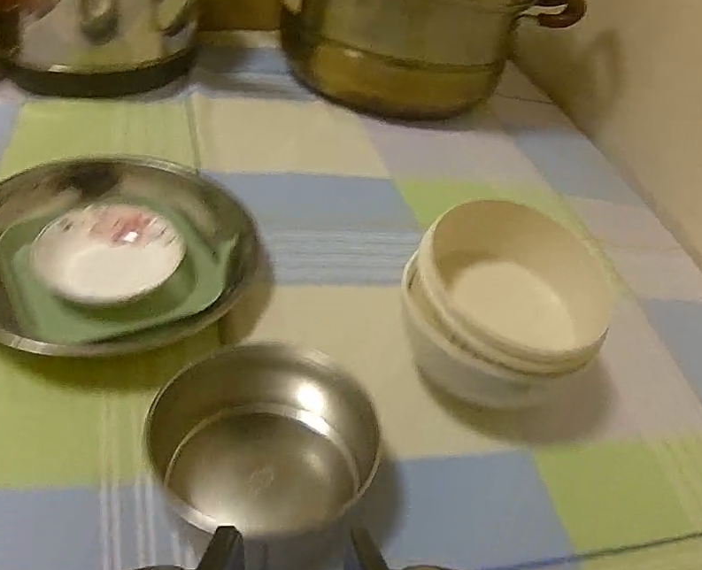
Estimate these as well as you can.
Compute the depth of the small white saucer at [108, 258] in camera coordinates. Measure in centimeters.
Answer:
About 44.6 centimeters.
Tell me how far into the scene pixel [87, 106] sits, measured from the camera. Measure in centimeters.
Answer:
About 61.5 centimeters.
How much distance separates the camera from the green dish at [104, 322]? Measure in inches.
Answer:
About 15.8 inches.
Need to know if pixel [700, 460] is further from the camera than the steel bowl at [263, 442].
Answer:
Yep.
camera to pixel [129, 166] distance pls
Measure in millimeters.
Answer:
About 487 millimeters.
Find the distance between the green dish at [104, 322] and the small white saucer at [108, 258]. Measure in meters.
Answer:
About 0.064 meters.
